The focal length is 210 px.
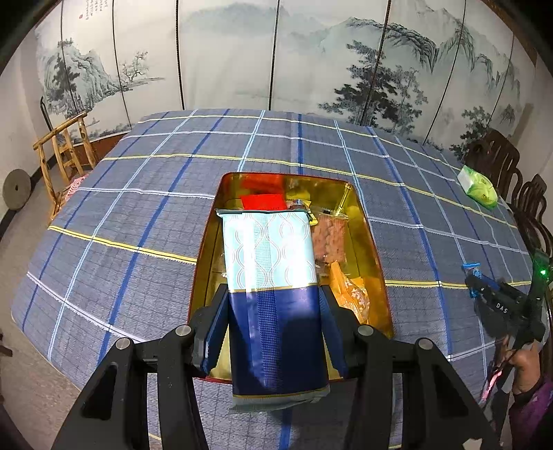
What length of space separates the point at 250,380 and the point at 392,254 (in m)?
0.256

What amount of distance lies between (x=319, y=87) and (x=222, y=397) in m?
1.159

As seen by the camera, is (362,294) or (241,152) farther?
(241,152)

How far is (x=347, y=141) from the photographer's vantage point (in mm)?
461

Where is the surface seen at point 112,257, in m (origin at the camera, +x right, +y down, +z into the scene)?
(-0.221, 0.030, 0.228)

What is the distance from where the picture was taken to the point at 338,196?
29.1 centimetres

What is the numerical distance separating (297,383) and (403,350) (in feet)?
0.175

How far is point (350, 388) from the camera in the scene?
163 millimetres

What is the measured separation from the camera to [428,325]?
0.663 feet

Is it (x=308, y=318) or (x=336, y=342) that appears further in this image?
(x=308, y=318)

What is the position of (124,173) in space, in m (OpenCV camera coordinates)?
(-0.302, -0.125, 0.338)

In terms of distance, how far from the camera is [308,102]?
93.1 centimetres

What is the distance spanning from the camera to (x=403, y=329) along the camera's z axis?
0.201 metres

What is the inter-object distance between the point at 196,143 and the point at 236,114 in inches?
7.44

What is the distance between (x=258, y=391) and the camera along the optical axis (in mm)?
85

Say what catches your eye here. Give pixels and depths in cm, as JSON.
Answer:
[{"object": "blue-and-pale snack pack", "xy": [273, 294], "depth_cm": 10.5}, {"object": "gold tin", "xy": [377, 263], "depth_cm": 19.8}]

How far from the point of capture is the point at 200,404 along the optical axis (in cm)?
14.5

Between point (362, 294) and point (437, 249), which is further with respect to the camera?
point (437, 249)
